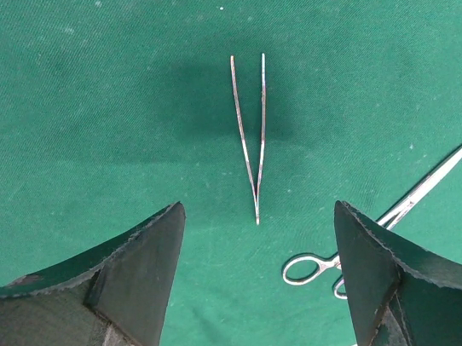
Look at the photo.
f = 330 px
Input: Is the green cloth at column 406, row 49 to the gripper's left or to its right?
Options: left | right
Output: right
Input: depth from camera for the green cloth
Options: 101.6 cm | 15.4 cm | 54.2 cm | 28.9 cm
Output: 15.4 cm
